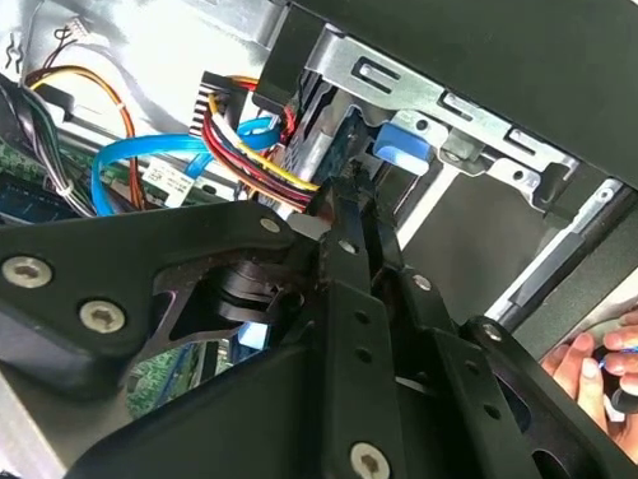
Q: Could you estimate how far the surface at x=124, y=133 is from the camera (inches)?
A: 11.6 in
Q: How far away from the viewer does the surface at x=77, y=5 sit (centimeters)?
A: 26.6 cm
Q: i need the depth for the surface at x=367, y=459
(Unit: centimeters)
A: 6.3 cm
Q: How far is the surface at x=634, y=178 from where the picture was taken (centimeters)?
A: 14.1 cm
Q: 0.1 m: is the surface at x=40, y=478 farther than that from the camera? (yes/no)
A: No
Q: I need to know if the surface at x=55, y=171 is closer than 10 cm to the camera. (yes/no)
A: No
